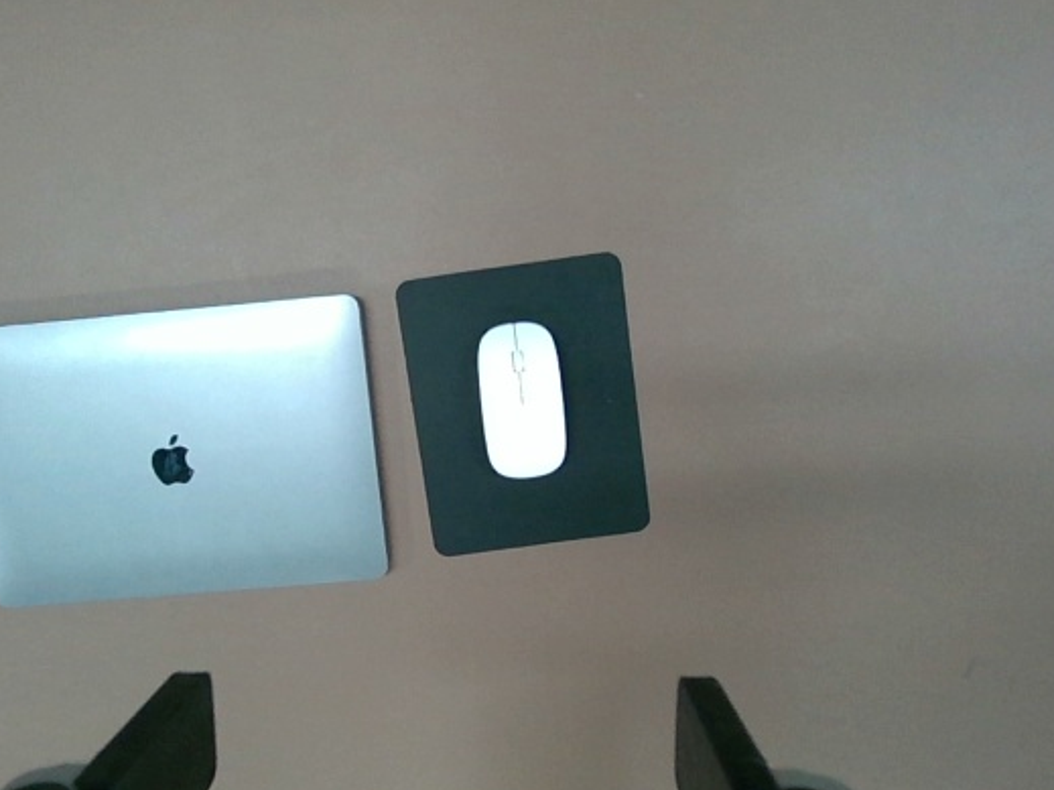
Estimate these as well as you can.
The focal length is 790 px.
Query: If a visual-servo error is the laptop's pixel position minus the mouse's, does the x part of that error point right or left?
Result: Left.
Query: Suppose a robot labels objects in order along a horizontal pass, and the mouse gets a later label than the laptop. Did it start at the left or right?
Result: Left.
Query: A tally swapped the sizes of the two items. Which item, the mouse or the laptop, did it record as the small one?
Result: The laptop.
